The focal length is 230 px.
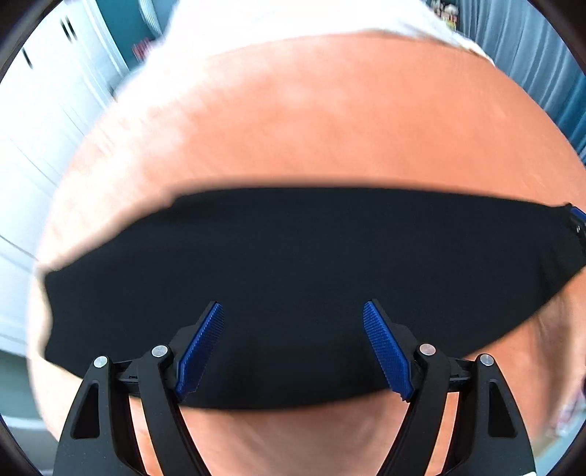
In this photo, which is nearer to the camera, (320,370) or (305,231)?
(320,370)

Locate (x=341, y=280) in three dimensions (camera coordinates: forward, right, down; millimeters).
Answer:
(190, 40, 29)

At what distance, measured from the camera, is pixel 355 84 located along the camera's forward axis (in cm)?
32.9

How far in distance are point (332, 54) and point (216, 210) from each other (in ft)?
1.665

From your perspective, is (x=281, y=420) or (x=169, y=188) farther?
(x=169, y=188)

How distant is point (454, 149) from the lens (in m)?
0.249

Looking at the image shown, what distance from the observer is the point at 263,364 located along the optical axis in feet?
0.545

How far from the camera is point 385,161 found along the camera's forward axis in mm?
245

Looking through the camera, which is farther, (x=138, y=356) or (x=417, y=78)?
(x=417, y=78)

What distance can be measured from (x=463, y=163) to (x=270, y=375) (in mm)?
347

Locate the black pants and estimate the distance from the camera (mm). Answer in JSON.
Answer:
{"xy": [293, 256], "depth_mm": 202}

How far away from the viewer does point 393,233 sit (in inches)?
8.03

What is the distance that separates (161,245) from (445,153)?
37.5cm

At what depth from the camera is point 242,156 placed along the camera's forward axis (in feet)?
0.894

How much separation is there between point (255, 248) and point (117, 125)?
0.572 meters

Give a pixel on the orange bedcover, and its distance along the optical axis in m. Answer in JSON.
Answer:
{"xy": [311, 121], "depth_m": 0.288}

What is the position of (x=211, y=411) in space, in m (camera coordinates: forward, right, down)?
(0.154, -0.075, 0.149)

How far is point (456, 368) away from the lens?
0.205ft

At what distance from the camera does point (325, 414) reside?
0.148 metres
